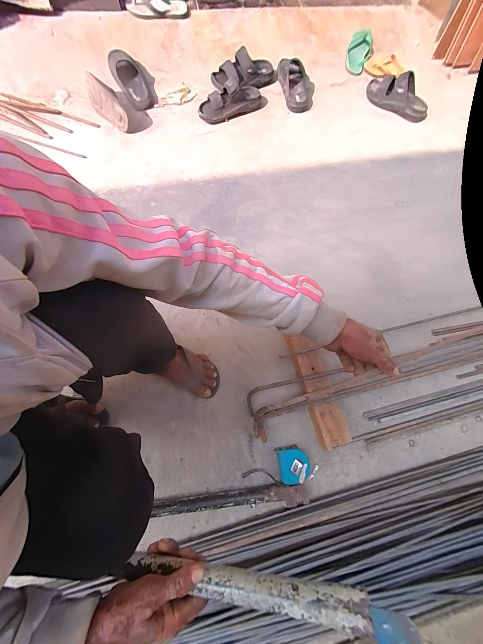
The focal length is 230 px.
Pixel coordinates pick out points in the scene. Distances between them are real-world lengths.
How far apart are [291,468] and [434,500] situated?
0.359 metres

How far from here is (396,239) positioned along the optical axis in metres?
0.801

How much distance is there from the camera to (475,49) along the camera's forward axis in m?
1.053

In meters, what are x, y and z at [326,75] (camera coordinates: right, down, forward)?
(0.396, -1.144, 1.052)

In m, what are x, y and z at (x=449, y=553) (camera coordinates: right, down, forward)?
(0.463, 0.516, 0.505)

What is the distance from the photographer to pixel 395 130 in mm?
929

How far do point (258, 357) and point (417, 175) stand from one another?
0.939 metres

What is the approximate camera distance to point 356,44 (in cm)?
104.8

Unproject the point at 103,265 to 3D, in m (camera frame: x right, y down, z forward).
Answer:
(-0.119, -0.049, 0.196)

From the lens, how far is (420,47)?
1090mm

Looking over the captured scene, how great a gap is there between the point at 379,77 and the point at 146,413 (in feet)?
5.447

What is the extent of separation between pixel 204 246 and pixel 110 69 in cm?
123.0

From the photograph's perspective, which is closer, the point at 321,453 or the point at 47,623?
the point at 47,623

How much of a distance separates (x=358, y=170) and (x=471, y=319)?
675 millimetres

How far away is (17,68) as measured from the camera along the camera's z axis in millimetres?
932

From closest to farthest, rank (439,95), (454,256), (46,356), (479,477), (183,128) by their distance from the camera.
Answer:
(46,356)
(479,477)
(454,256)
(183,128)
(439,95)

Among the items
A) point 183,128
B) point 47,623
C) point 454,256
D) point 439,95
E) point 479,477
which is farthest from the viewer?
point 439,95

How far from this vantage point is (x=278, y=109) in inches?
39.35

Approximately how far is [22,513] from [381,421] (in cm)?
73.3

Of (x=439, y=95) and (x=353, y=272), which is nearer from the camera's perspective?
(x=353, y=272)

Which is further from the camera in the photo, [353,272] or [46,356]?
[353,272]

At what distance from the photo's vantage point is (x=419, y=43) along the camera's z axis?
1.093 meters

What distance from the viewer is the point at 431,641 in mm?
498
